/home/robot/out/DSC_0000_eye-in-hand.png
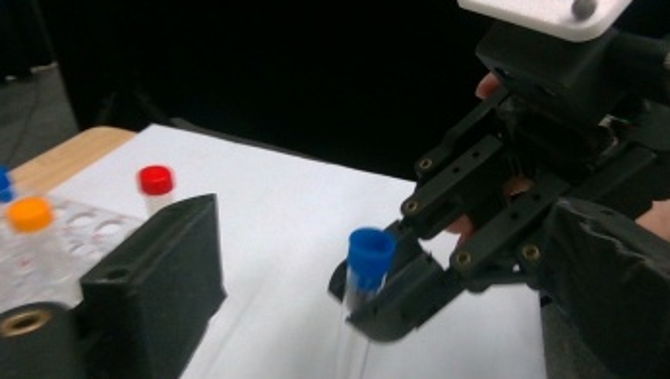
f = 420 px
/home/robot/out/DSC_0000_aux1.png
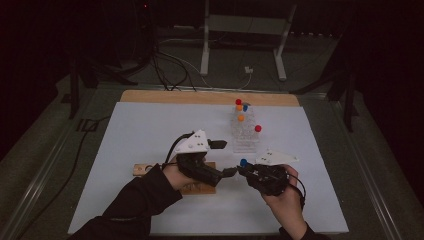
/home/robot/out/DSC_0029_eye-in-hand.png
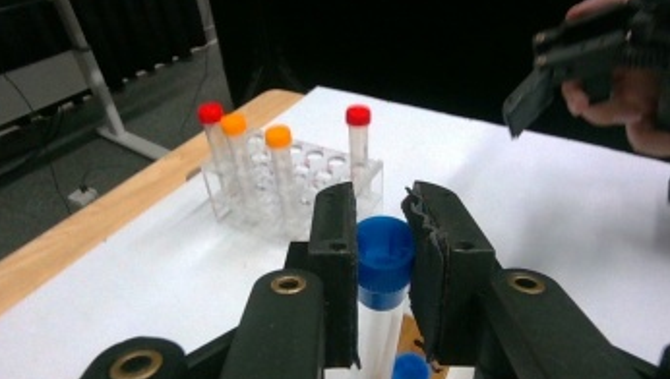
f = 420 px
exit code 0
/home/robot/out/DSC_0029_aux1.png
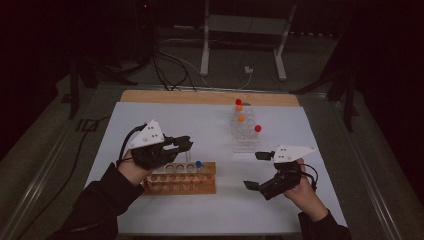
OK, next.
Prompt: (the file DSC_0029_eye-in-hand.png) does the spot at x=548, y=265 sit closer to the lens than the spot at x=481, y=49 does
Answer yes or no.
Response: yes

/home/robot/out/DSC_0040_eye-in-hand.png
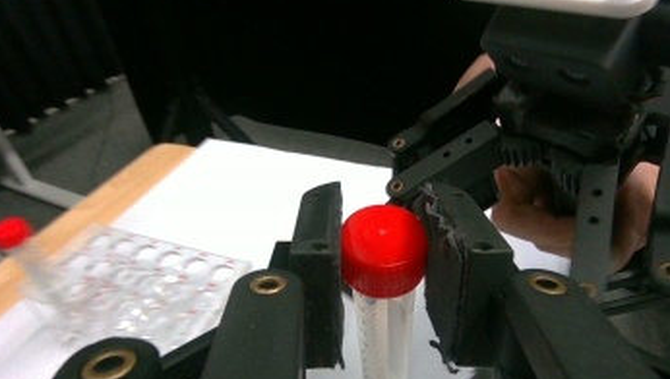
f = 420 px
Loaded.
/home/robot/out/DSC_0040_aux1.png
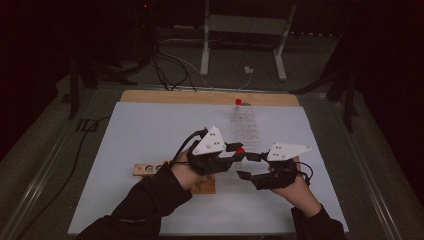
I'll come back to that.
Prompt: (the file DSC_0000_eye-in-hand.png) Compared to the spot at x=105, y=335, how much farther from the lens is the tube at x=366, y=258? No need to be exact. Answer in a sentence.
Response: The tube at x=366, y=258 sits 75 mm further back.

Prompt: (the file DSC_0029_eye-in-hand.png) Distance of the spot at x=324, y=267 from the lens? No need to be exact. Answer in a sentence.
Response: That's 74 mm.

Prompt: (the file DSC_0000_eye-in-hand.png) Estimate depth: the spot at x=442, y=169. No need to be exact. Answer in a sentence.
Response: It's about 191 mm away.

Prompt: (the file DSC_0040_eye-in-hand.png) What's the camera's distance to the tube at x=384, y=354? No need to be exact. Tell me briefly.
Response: About 121 mm from the camera.

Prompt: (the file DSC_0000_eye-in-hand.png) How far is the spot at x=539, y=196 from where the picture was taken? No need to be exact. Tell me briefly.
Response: Depth: 152 mm.

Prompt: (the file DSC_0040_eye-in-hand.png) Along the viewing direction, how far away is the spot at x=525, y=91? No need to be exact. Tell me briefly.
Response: Roughly 167 mm from the viewpoint.

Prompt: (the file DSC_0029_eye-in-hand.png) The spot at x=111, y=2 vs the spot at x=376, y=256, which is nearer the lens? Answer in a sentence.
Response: The spot at x=376, y=256 is nearer.

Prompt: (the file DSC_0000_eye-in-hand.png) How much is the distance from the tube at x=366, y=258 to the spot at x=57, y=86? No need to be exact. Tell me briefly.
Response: Estimated: 2485 mm.

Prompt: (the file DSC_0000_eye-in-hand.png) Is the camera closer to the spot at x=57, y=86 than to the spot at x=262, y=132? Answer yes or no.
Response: no

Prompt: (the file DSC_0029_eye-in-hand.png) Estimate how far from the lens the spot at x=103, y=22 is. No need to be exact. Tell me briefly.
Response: Roughly 2090 mm from the viewpoint.

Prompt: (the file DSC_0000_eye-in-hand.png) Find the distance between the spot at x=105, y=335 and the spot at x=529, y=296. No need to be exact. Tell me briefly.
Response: approx 370 mm

